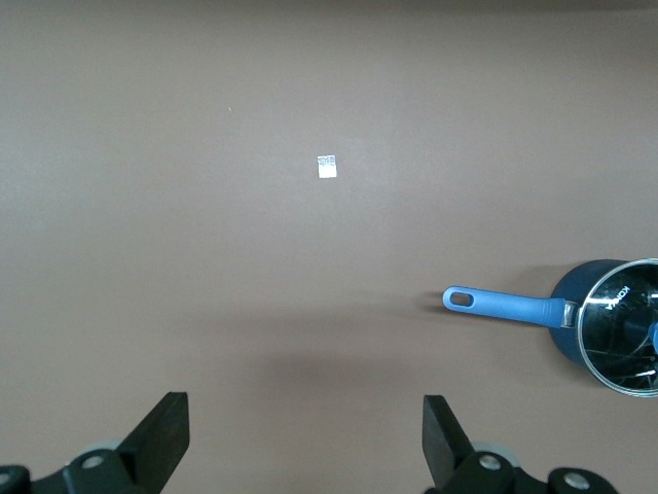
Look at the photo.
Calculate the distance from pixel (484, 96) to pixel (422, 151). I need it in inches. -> about 4.5 inches
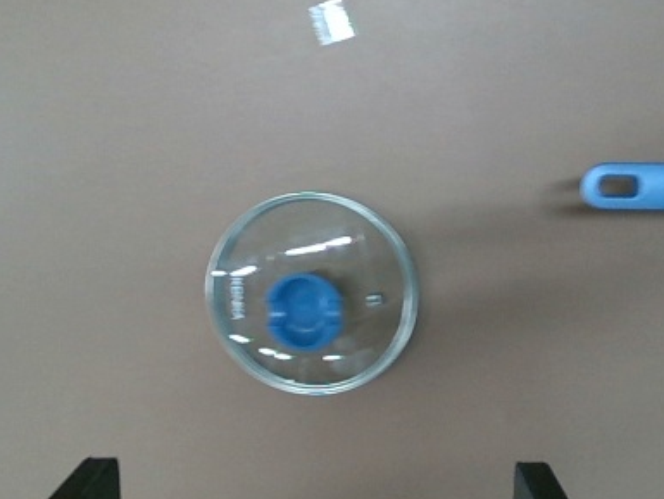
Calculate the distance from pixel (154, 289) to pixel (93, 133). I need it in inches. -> about 5.3 inches
